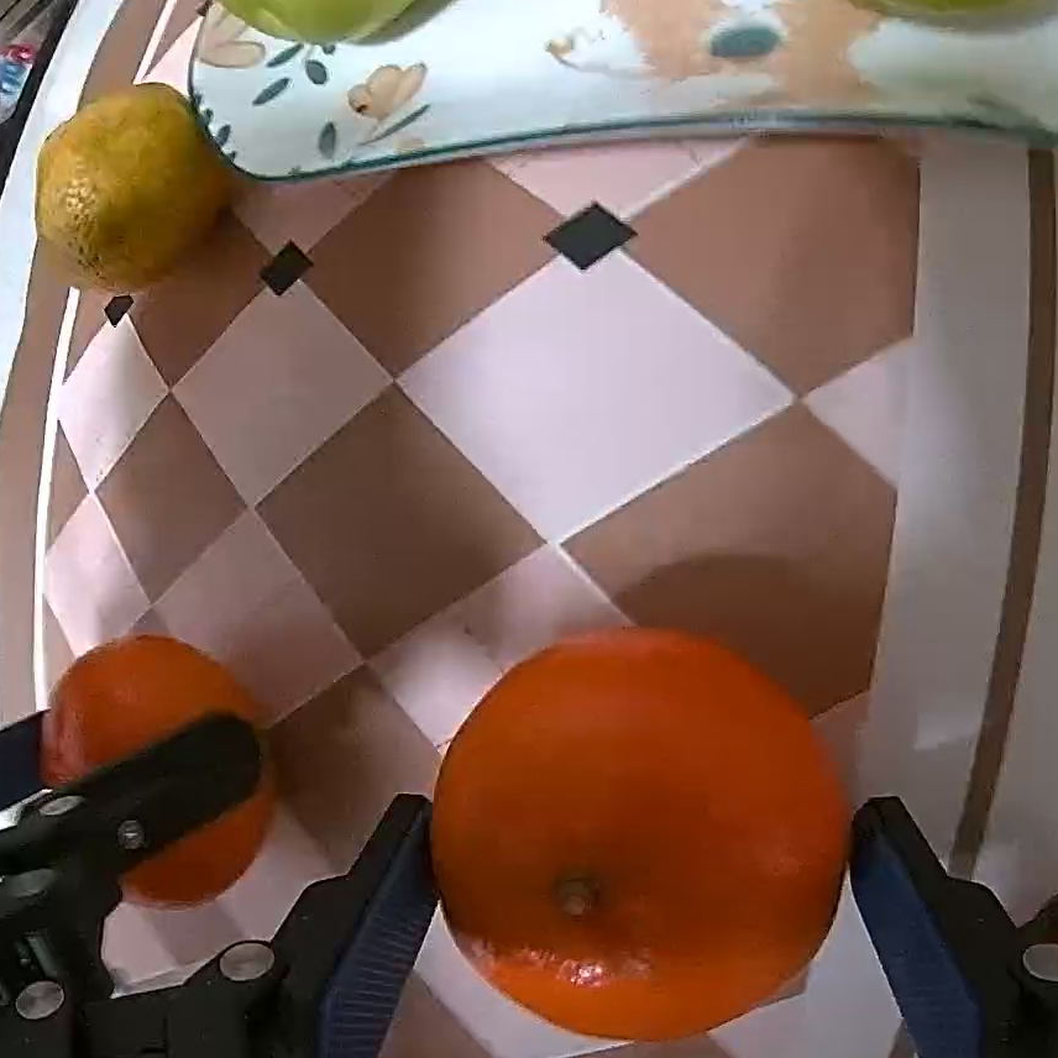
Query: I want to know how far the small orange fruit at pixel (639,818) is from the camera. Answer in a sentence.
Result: The z-distance from the camera to the small orange fruit at pixel (639,818) is 8.9 cm.
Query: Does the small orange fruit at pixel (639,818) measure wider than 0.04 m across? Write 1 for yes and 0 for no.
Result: 1
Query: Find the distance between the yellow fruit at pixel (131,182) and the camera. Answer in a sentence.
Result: From the lens, the yellow fruit at pixel (131,182) is about 12.7 cm away.
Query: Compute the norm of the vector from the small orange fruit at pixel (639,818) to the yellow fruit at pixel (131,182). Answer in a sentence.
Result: The real-world distance between the small orange fruit at pixel (639,818) and the yellow fruit at pixel (131,182) is approximately 17.7 cm.
